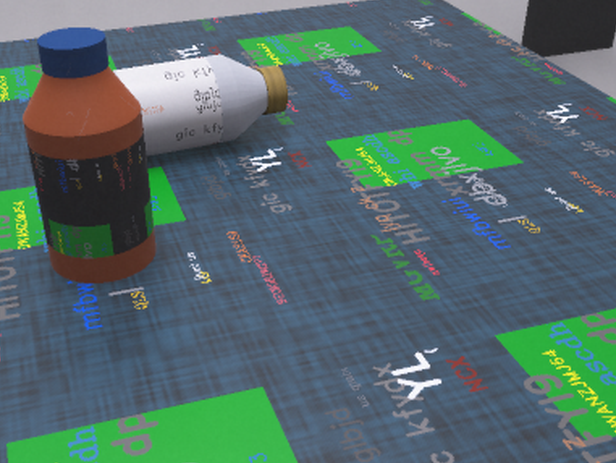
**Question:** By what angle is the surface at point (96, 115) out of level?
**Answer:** 57 deg

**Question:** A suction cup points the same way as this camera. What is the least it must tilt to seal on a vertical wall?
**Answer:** 31 deg

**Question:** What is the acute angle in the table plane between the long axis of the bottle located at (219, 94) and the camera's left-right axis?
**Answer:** 24 deg

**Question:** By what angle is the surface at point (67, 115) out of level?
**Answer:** 57 deg

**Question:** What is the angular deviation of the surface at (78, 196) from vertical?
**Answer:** 0 deg

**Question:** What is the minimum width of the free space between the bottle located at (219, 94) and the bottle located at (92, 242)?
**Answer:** 5.7 centimetres

